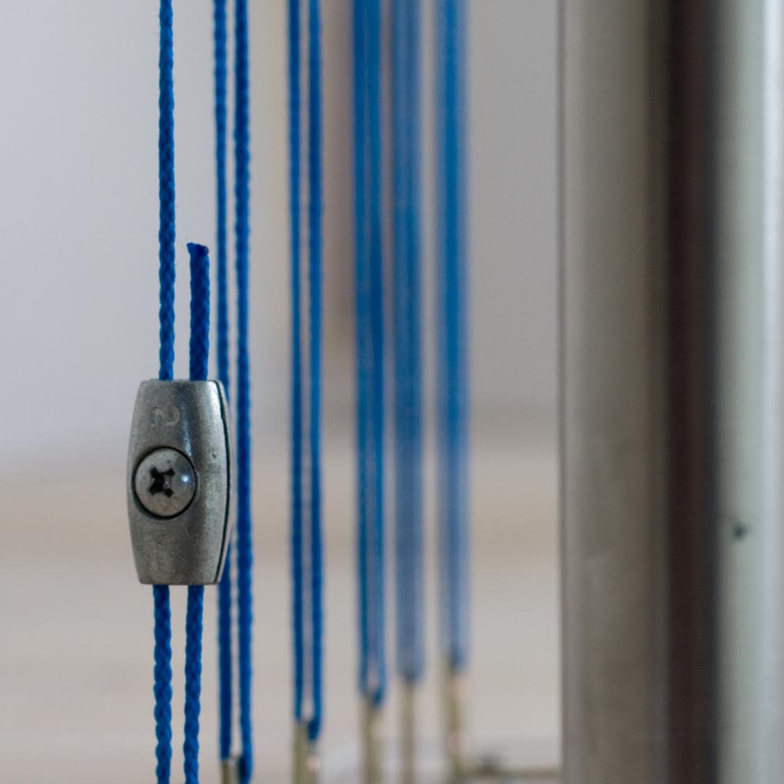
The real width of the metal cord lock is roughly 0.6 in.
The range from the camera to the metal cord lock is 16.4 in.
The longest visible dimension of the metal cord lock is 1.2 in.
